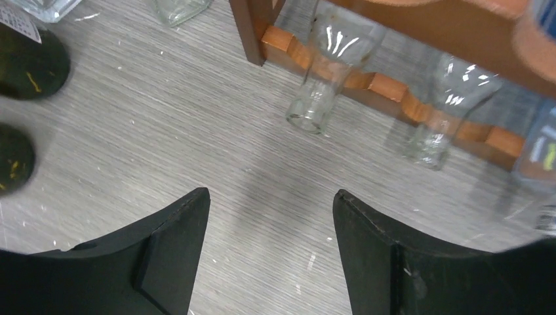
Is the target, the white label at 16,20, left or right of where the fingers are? left
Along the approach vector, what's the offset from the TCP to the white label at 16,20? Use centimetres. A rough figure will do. roughly 14 cm
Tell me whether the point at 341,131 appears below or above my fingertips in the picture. above
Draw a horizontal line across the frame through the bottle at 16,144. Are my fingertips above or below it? below
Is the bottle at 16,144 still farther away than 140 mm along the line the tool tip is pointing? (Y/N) N
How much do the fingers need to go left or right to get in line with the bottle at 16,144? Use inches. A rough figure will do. left 9 in
